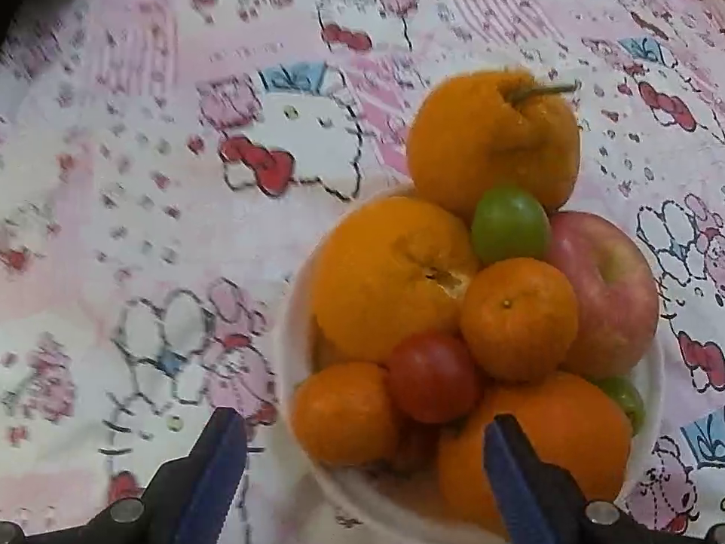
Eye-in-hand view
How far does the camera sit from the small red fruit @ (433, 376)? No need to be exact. Roughly 16 cm from the viewpoint.
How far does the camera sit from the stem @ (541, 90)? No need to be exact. Roughly 16 cm from the viewpoint.
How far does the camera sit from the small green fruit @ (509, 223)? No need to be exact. Roughly 17 cm from the viewpoint.
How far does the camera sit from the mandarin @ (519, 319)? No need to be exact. Roughly 15 cm from the viewpoint.
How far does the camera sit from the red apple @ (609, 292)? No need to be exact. Roughly 18 cm from the viewpoint.
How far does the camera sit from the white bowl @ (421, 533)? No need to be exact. Roughly 17 cm from the viewpoint.
